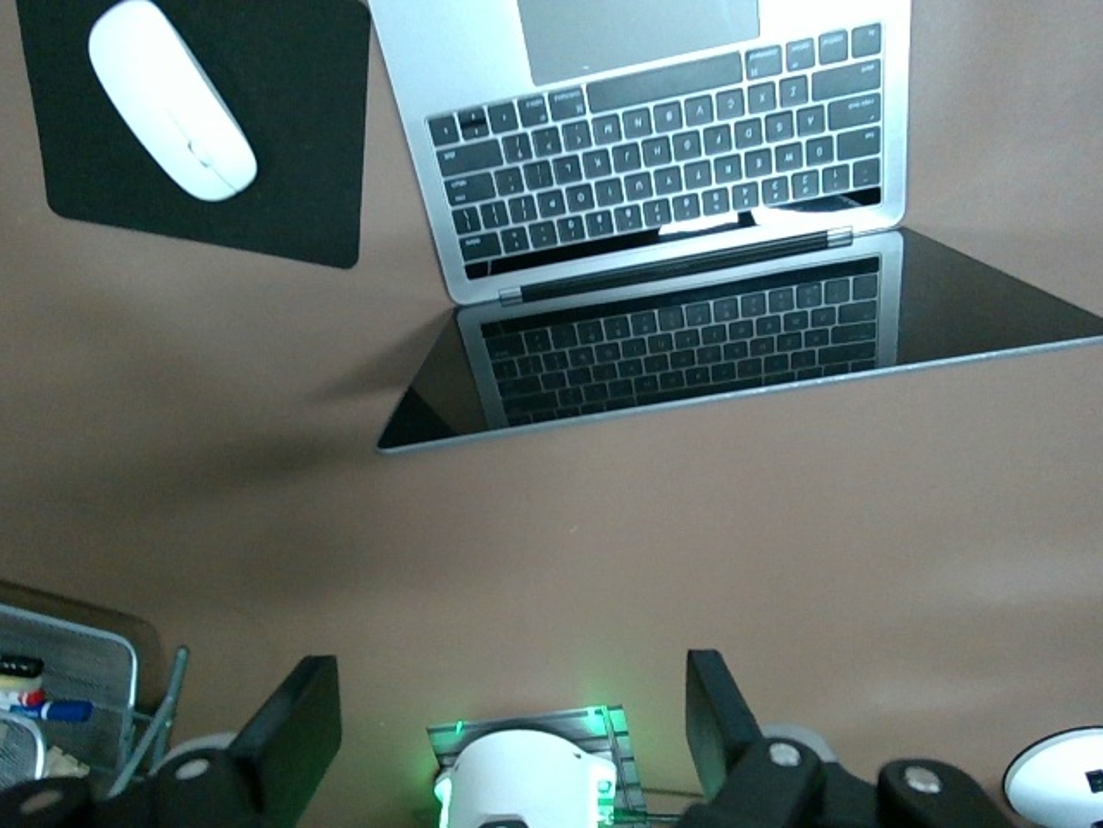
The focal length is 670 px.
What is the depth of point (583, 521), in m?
0.544
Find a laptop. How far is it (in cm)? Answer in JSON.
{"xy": [617, 156], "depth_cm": 41.6}
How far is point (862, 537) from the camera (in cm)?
54.2
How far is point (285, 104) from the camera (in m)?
0.413
